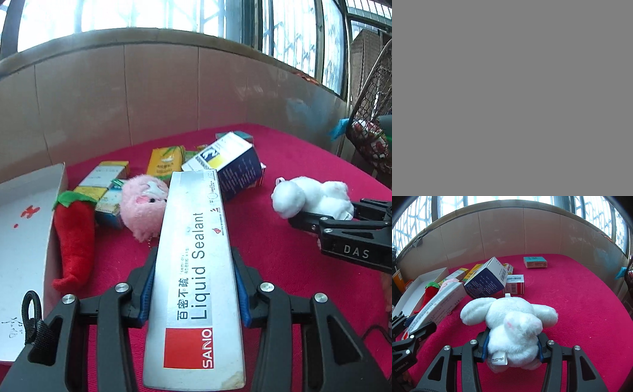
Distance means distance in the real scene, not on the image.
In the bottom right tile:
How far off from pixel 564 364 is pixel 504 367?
0.095m

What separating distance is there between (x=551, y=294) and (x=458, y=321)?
21.3 centimetres

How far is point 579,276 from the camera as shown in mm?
252

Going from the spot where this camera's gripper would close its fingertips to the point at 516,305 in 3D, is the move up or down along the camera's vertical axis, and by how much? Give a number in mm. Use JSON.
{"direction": "up", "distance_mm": 31}

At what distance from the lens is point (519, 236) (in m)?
0.353

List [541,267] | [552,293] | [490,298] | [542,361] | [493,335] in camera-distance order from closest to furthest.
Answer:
[542,361] → [493,335] → [490,298] → [552,293] → [541,267]

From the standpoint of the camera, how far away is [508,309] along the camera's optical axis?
3.70 inches

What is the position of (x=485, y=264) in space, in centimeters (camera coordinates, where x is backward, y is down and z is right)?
(-16.8, -7.0, -5.1)

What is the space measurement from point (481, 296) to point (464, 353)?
0.134m

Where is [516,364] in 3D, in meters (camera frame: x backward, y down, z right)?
(-0.065, 0.054, 0.004)

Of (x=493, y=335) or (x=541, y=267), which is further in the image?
(x=541, y=267)

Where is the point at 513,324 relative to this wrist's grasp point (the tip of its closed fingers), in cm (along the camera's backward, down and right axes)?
(5.7, -1.7, 0.0)

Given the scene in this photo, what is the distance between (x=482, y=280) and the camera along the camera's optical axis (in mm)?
154

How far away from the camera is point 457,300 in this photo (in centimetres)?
14.9

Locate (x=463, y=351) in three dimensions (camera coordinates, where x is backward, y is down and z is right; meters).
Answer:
(-0.062, 0.043, -0.040)

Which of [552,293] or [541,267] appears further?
[541,267]

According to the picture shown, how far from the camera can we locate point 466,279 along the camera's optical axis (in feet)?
0.748

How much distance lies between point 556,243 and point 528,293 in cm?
39.2

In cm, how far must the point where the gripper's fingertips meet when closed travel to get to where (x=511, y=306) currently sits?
4.4

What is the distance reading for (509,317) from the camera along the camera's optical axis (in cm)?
7.7

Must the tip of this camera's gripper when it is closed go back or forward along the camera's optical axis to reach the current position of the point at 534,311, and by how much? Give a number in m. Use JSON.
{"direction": "back", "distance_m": 0.029}

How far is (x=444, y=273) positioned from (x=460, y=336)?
0.285m

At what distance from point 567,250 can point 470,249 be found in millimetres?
517

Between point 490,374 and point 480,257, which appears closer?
point 490,374

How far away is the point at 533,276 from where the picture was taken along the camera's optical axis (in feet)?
0.854

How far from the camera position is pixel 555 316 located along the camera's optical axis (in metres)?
0.098

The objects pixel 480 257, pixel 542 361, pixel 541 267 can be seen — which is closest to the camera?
pixel 542 361
